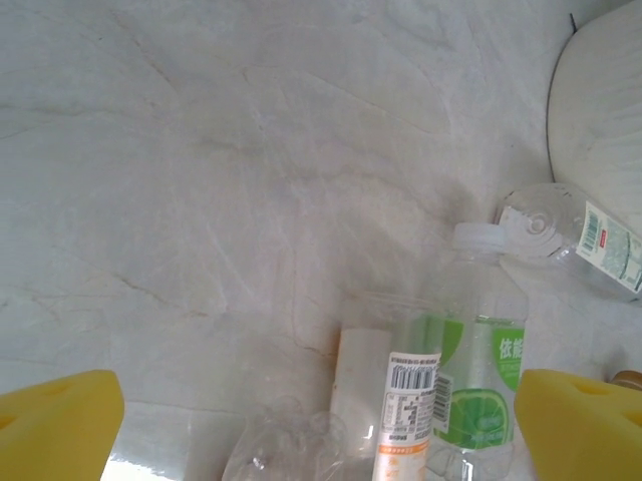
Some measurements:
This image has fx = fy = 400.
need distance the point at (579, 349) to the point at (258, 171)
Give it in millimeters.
363 mm
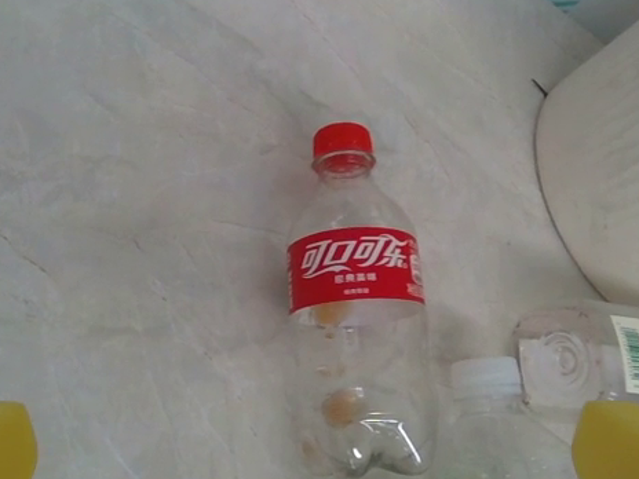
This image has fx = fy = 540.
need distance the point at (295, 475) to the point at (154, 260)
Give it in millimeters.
116 mm
